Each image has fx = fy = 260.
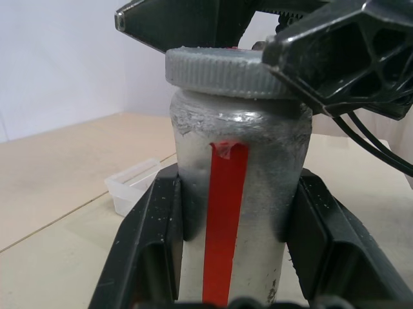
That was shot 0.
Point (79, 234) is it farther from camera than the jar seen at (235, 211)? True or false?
True
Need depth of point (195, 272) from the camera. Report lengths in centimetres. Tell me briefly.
Depth: 8.6cm.
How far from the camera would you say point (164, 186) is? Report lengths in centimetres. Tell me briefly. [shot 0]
About 7.5cm.
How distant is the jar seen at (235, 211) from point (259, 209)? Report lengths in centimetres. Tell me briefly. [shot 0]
Looks like 0.7cm.
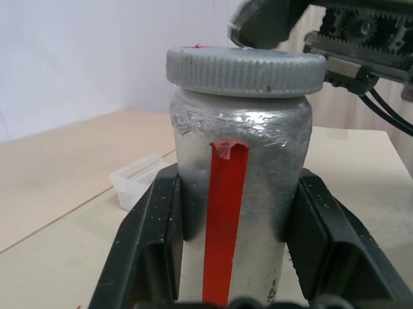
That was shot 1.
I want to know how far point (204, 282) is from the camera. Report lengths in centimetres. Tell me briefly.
Estimated at 8.2cm.
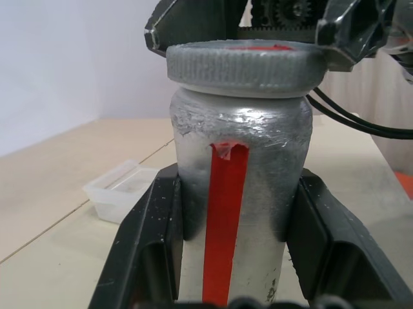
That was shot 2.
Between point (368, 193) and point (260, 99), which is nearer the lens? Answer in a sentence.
Point (260, 99) is closest.
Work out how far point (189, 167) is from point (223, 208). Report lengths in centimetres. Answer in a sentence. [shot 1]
They're about 1.5cm apart.
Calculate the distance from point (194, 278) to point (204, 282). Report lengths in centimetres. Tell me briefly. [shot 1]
~0.7cm
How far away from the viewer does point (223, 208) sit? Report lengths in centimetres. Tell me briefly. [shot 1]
Roughly 6.8cm from the viewpoint.
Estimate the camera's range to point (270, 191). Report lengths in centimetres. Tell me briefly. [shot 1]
6.9cm from the camera.
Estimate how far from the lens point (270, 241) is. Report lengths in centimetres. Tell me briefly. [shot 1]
7.8cm, roughly.
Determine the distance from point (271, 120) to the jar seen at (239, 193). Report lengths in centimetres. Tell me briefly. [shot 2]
About 2.1cm.
